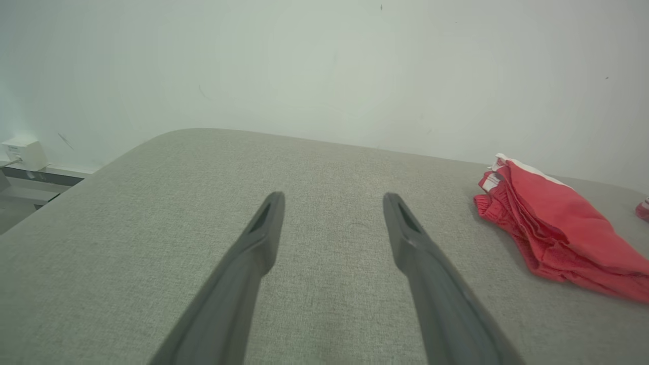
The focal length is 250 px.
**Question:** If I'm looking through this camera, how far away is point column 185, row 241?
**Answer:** 23.2cm

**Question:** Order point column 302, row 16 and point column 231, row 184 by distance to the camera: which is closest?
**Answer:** point column 231, row 184

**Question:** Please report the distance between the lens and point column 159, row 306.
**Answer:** 18.3cm

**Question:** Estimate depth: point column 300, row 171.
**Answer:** 35.3cm

